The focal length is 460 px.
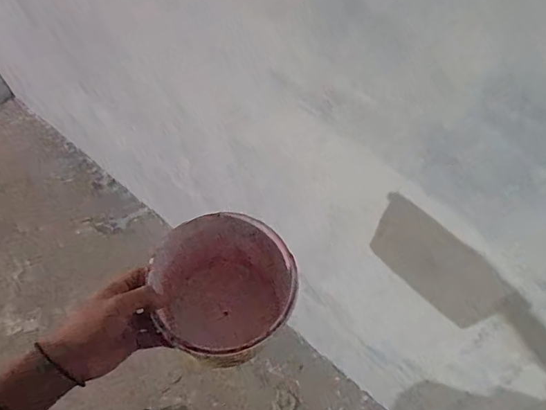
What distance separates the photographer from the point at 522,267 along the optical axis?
0.530 meters

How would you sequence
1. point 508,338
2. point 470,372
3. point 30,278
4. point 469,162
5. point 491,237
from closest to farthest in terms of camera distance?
1. point 469,162
2. point 491,237
3. point 508,338
4. point 470,372
5. point 30,278

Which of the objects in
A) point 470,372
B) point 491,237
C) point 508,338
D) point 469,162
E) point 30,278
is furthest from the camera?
point 30,278

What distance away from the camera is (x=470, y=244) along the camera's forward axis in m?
0.571

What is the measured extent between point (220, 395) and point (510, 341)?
109.1 cm

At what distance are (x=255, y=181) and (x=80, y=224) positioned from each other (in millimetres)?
1465

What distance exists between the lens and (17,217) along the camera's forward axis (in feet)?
7.117

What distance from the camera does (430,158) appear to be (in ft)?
1.723

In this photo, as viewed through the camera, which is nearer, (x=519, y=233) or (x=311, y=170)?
(x=519, y=233)

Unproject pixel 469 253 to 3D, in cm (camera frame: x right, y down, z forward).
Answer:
(25.6, 6.3, 59.4)

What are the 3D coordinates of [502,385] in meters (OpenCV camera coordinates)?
(0.398, 0.313, 0.794)

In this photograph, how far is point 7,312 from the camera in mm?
1942

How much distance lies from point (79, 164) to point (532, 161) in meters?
2.166

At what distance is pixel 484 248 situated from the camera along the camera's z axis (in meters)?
0.557

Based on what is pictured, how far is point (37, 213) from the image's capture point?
2174 millimetres

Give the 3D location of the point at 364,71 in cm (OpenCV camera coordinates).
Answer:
(10.9, -15.8, 54.0)

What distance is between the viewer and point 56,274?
1987 millimetres

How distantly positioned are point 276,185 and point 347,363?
89.4 centimetres

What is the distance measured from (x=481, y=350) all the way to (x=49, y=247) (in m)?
1.848

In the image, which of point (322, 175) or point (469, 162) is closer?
point (469, 162)

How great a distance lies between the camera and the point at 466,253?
59.8 cm

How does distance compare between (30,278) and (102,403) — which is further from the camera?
(30,278)
